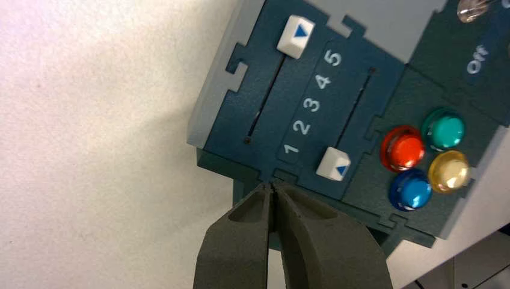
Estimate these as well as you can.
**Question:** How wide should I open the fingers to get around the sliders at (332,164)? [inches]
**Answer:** around 0.7 inches

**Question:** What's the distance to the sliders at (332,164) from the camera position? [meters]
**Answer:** around 0.165 meters

